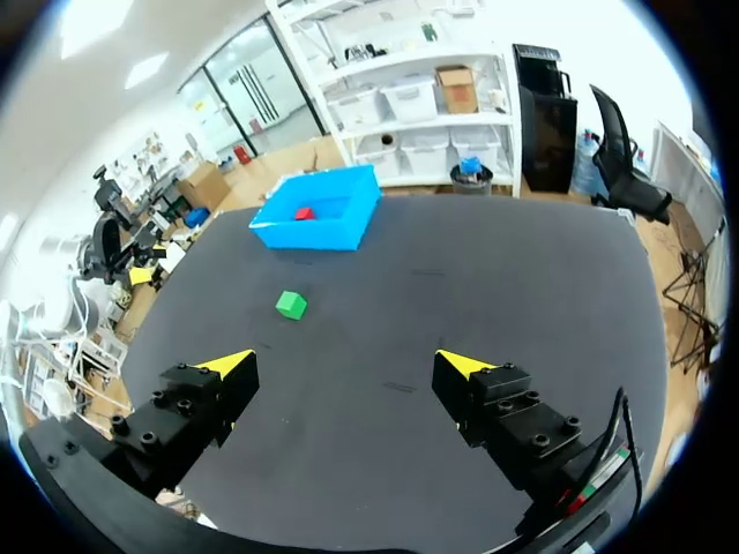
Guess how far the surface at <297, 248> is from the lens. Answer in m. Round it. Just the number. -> 0.47
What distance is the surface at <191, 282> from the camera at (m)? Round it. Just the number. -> 0.55
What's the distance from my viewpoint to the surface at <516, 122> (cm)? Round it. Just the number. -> 91
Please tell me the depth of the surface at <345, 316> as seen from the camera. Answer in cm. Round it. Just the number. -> 33
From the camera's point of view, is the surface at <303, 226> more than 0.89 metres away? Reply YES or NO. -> NO
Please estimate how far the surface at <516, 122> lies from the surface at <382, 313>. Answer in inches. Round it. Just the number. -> 51
